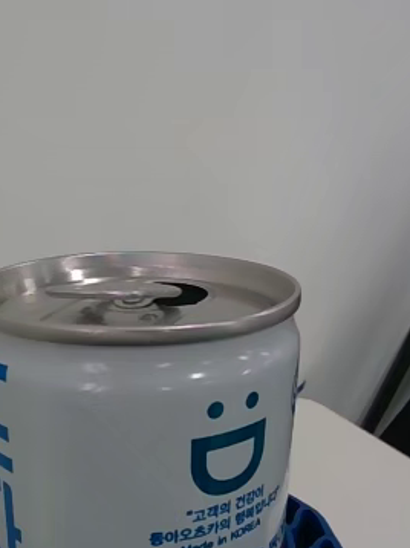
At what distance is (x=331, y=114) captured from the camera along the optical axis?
44.7cm

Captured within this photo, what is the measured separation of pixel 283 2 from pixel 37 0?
0.550ft

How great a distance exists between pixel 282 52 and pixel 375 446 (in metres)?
0.483

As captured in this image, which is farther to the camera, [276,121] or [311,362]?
[311,362]

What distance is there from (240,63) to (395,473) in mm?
497

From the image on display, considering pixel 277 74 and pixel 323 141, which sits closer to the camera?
pixel 277 74

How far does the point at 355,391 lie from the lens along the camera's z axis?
1077 mm

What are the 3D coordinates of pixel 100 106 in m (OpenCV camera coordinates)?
(-0.044, -0.069, 0.250)

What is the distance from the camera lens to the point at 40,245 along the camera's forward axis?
10.09 inches

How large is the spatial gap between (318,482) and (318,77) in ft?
1.285

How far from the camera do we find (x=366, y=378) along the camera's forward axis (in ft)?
3.626

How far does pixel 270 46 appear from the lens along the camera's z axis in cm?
33.8

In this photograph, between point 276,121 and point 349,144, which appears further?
point 349,144

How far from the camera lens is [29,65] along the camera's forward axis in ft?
0.694

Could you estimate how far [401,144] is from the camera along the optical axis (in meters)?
0.619

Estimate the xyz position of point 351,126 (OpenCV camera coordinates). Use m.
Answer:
(0.112, -0.114, 0.488)

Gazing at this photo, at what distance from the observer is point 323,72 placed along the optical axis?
0.406m
